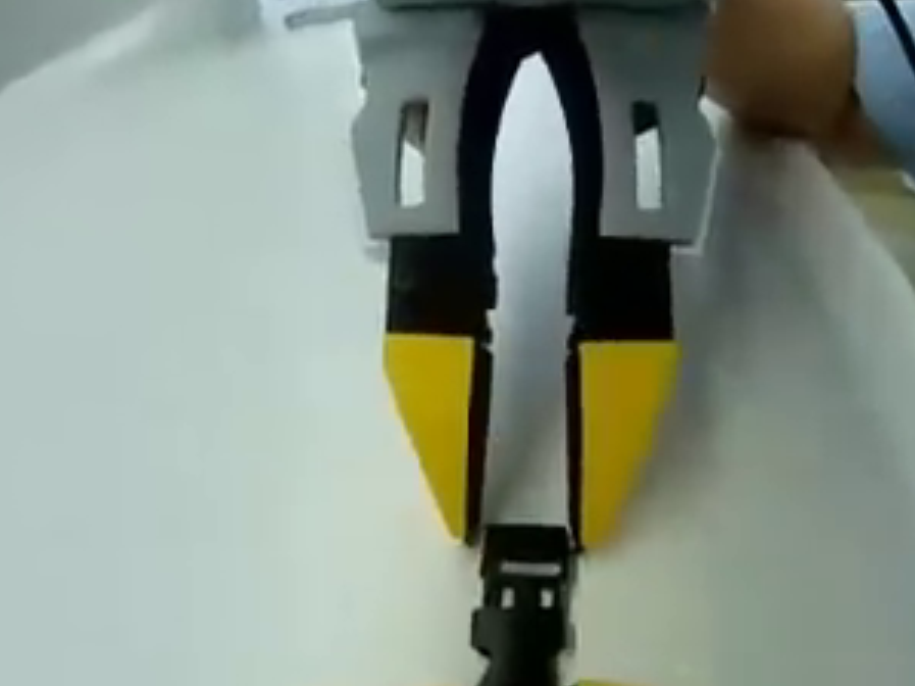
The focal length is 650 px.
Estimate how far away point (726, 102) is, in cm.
31.3
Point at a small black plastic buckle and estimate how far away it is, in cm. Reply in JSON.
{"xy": [518, 632], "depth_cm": 12.9}
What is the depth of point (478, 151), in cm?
15.8
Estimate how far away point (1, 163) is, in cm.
44.3
